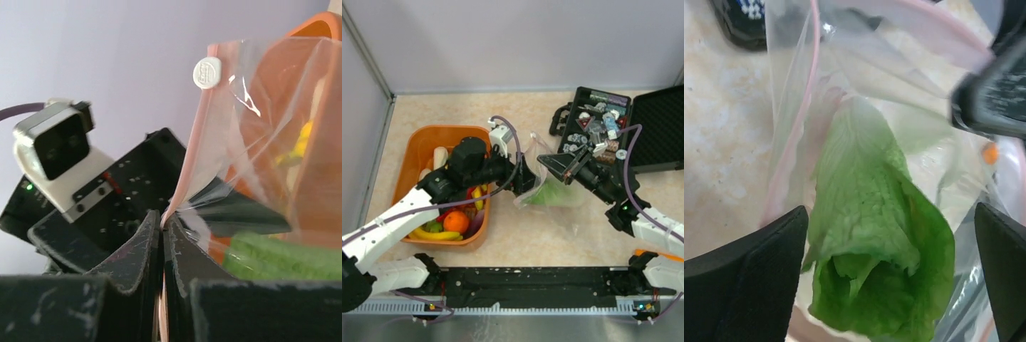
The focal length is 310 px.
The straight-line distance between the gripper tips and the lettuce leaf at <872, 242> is 0.7 inches.
